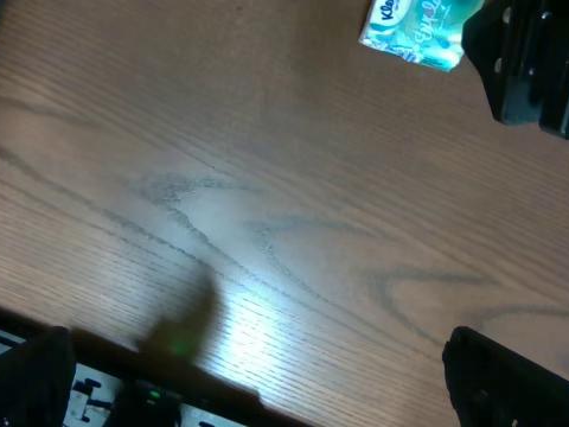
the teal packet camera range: 26.6cm
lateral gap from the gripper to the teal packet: Right: 11.2cm
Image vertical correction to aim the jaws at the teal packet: Up
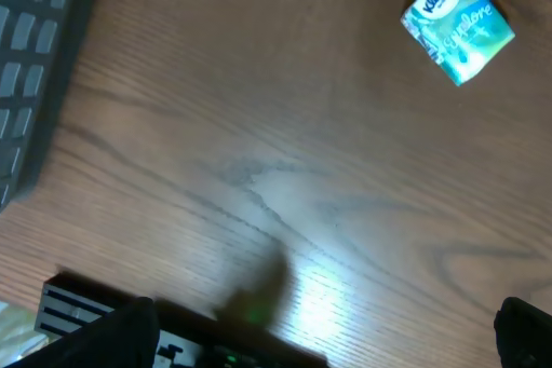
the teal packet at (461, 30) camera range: 26.8cm
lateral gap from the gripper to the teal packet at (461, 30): Right: 10.8cm
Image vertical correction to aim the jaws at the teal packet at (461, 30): Up
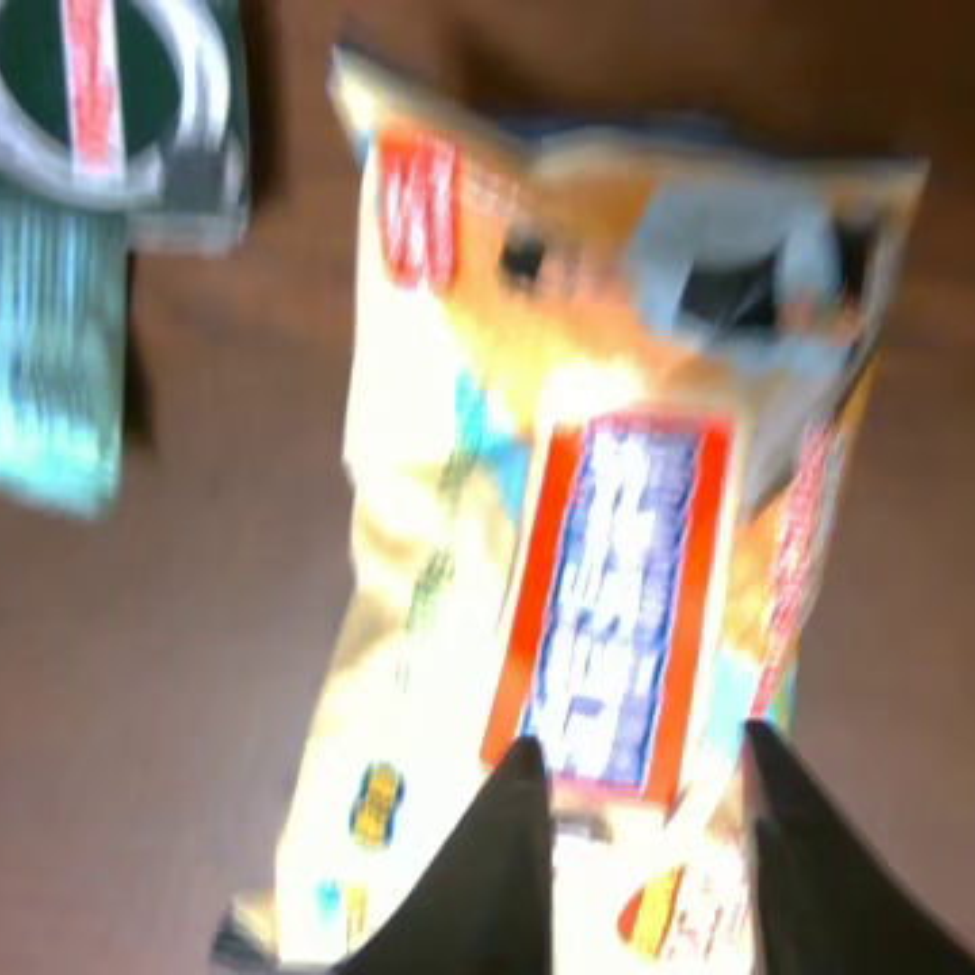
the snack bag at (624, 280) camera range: 17.9cm
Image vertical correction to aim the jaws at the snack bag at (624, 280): Up
